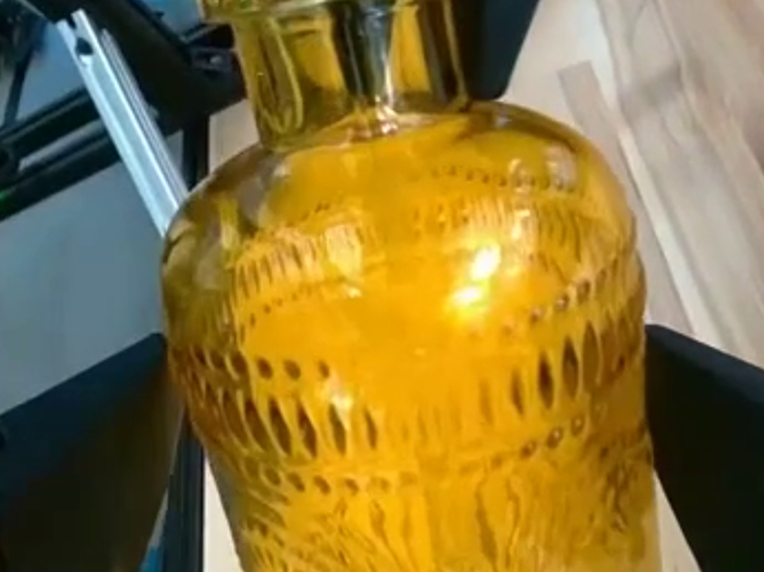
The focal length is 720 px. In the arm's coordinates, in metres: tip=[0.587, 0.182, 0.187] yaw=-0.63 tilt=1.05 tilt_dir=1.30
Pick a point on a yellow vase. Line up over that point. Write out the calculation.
Yellow vase: at (407, 288)
Going straight down, the gripper lands at: (409, 359)
Gap right in the picture ≈ 0.015 m
Gap up in the picture ≈ -0.007 m, ignoring height (the point only appears above the landing spot because of the viewpoint)
Picture right, in the arm's axes = (cos(yaw), sin(yaw)) = (cos(-0.63), sin(-0.63)) = (0.808, -0.589)
Picture up, in the arm's axes = (-sin(yaw), cos(yaw)) = (0.589, 0.808)
Move = gap right * picture right + gap up * picture up = 0.015 * (0.808, -0.589) + (-0.007) * (0.589, 0.808) = (0.008, -0.014) m
Target = tip + move = (0.587, 0.182) + (0.008, -0.014) = (0.595, 0.168) m
Distance to move = sqrt(0.008^2 + (-0.014)^2) = 0.016 m
Already lined up (within 0.02 m)? 0.016 < 0.02, so yes
